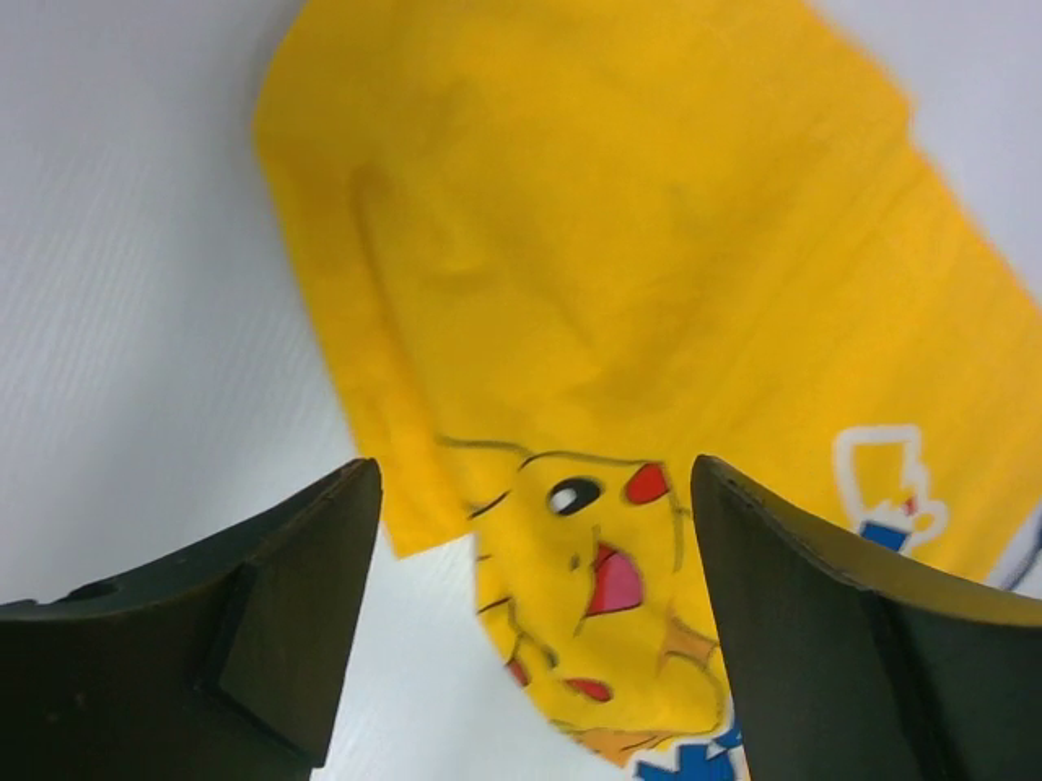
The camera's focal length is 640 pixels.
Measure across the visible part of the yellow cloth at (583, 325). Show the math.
Actual span ≈ 30.6 cm
Edges: (368, 453), (905, 136)
Span in the image = √((905 − 368)² + (453 − 136)²) = 624 px
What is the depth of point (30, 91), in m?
0.20
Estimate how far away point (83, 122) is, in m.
0.21
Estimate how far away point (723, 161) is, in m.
0.29
